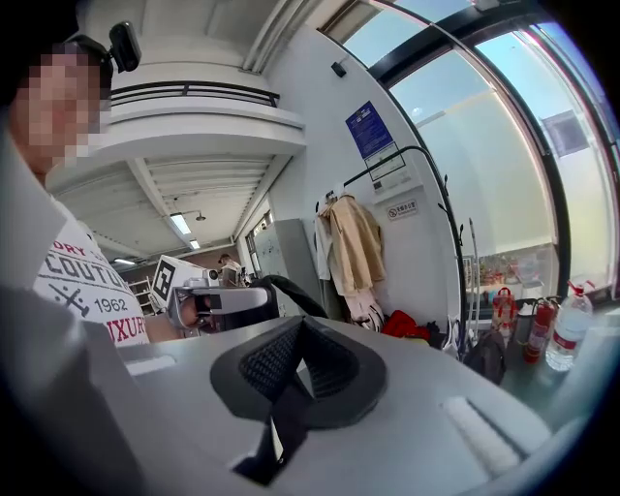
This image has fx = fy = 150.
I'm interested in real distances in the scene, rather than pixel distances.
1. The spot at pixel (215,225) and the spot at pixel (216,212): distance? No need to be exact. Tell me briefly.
About 0.8 m apart.
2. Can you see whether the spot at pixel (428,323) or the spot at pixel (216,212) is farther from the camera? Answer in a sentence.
I'd go with the spot at pixel (216,212).
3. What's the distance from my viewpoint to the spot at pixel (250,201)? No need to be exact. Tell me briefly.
Maybe 3.1 m.
